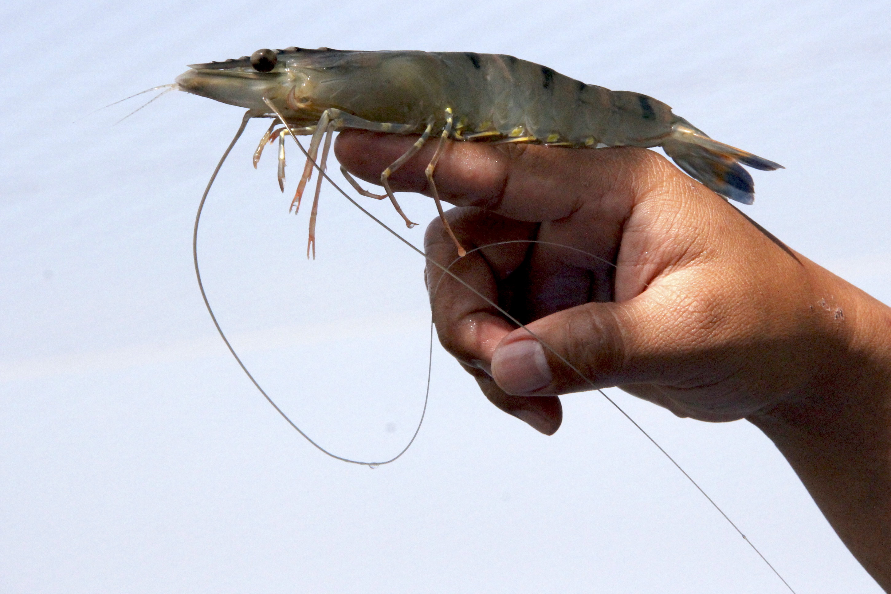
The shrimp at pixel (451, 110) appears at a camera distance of 384 millimetres.
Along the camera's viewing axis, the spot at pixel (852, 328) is 412 millimetres out.
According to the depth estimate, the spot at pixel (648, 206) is 385 millimetres from the camera.
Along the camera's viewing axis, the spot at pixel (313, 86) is 373 millimetres out.
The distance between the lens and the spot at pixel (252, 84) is 371 millimetres.
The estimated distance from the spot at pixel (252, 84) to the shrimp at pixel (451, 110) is 65 millimetres.
